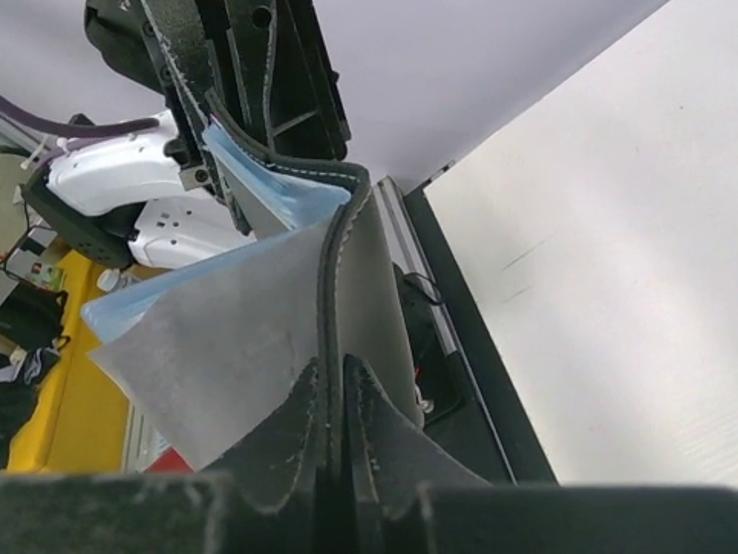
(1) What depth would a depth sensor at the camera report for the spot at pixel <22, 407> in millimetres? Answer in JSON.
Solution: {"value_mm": 2325}
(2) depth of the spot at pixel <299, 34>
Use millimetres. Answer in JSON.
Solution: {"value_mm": 245}
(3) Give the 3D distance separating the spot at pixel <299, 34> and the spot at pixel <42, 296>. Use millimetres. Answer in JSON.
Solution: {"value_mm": 2869}
